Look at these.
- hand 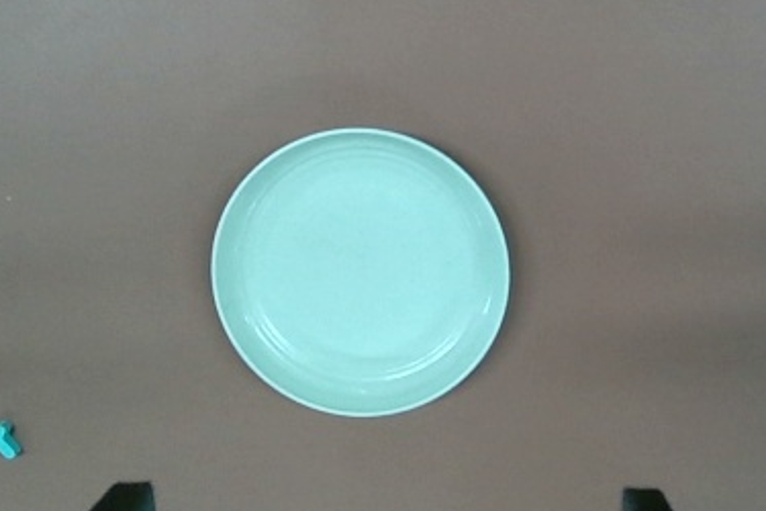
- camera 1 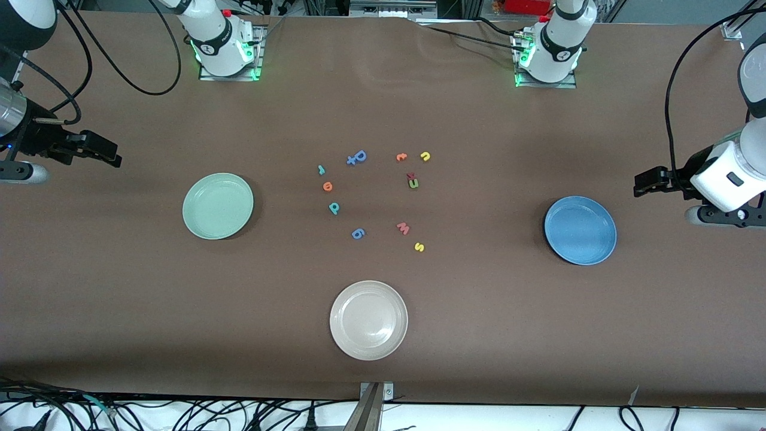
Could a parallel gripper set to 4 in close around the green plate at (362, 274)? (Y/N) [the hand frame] N
